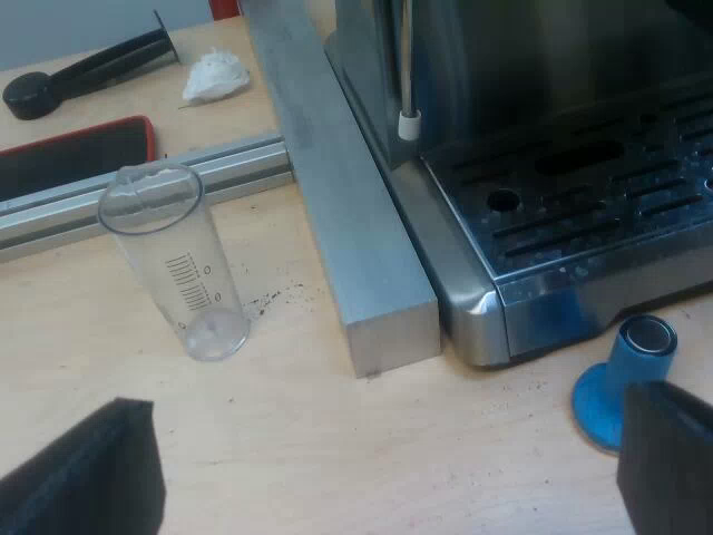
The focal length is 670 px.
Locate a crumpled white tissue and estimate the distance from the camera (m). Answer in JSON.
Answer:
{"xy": [217, 76], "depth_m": 0.585}

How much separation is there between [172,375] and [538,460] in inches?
8.56

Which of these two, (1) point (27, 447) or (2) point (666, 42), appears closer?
(1) point (27, 447)

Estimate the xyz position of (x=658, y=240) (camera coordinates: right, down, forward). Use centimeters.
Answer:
(15.5, -2.4, 36.0)

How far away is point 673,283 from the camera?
37.1cm

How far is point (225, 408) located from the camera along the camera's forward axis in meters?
0.389

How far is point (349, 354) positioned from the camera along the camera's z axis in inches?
15.88

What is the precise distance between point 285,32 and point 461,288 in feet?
1.045

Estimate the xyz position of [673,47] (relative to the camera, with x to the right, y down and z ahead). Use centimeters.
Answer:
(19.3, -14.9, 42.8)

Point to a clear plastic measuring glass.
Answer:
(173, 256)

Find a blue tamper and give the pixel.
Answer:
[624,379]

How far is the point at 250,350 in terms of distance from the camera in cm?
41.5

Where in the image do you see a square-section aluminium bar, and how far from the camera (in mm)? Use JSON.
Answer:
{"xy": [345, 223], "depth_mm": 405}

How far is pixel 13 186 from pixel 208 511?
32.7cm

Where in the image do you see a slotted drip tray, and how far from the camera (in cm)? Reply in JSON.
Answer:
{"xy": [591, 190], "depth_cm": 39.0}

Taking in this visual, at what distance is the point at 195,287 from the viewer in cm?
36.2

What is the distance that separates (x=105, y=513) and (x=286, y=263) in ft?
1.196

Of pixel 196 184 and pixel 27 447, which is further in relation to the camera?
pixel 27 447

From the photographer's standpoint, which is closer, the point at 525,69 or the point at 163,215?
the point at 163,215

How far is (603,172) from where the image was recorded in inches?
15.67

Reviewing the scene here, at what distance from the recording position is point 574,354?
1.262ft

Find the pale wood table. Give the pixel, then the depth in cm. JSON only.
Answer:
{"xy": [279, 424], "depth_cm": 37.8}

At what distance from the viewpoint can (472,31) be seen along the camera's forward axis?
378mm
